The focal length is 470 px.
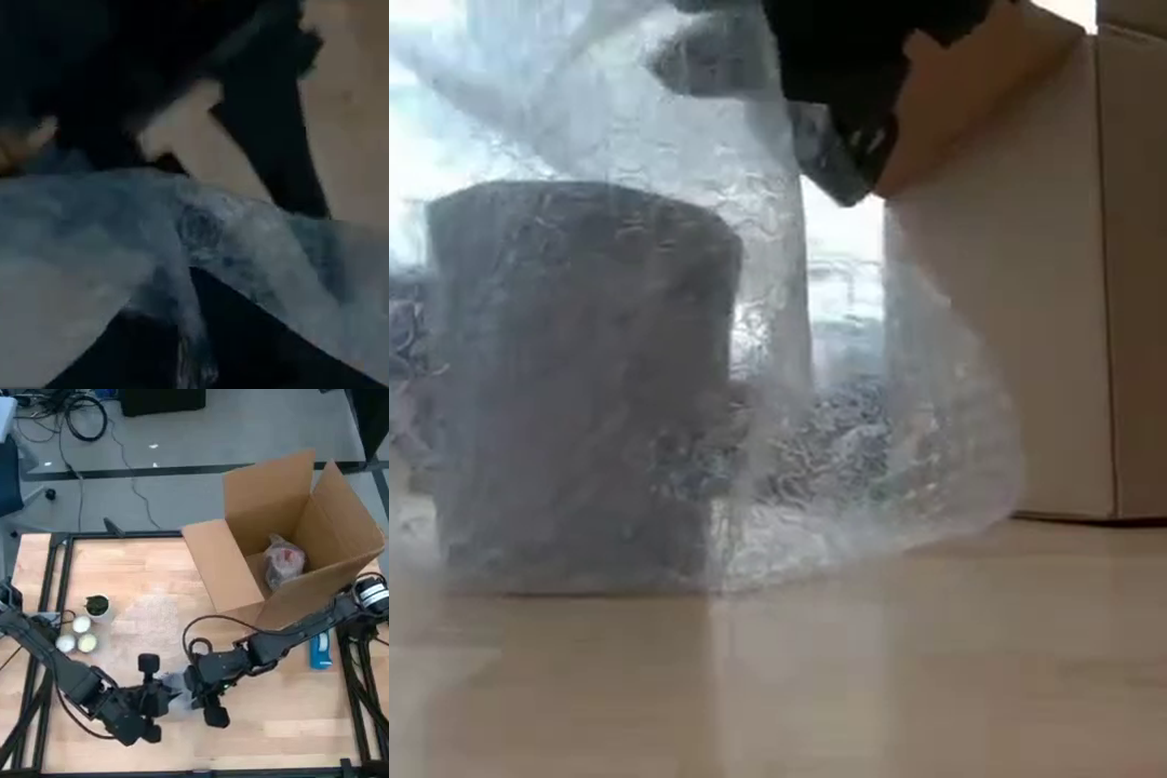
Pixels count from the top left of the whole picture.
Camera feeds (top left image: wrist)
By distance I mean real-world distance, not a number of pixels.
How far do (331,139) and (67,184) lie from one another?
0.910 ft

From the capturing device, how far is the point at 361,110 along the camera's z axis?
35.0cm

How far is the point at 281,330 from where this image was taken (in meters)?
0.08

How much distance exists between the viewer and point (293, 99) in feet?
0.43

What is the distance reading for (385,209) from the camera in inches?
11.98

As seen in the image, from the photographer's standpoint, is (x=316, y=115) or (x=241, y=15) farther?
(x=316, y=115)

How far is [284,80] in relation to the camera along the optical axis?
0.423 feet

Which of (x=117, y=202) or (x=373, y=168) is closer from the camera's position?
(x=117, y=202)

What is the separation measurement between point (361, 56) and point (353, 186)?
11.9 cm

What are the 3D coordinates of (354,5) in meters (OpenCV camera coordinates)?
(0.130, -0.156, 0.411)

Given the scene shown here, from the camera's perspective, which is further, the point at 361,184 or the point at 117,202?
the point at 361,184

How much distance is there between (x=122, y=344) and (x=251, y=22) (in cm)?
9.3

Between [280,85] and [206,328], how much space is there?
7.3 cm

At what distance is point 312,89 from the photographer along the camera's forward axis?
0.37m

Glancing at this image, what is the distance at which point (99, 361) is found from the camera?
62mm

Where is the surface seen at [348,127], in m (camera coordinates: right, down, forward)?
(0.106, -0.046, 0.345)

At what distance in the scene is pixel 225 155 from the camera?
0.36m

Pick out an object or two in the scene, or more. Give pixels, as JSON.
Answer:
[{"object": "wrap", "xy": [161, 254]}]
